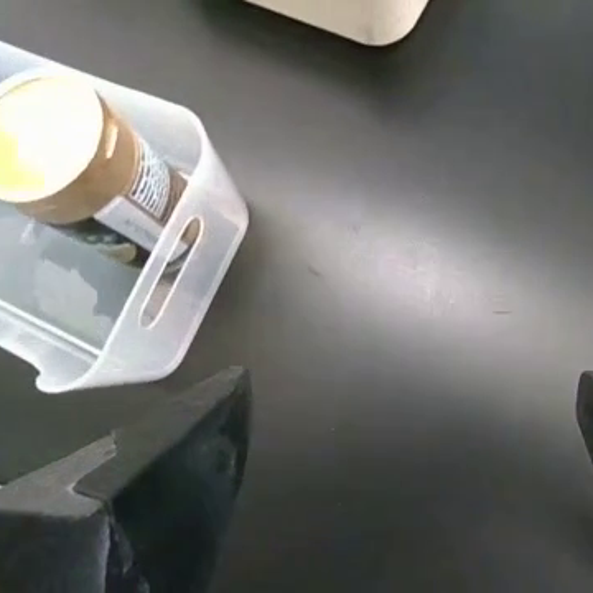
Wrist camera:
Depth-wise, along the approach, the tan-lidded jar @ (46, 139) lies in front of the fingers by twelve centimetres.
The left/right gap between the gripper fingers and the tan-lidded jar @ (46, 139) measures fourteen centimetres left.
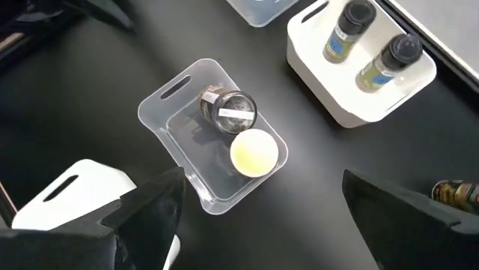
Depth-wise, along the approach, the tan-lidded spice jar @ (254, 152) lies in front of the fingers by seventeen centimetres.
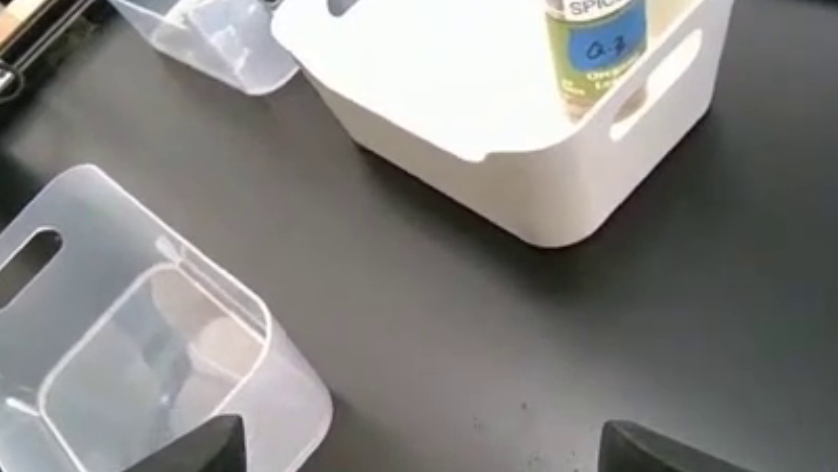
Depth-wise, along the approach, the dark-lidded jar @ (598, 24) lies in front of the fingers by twenty-three centimetres.
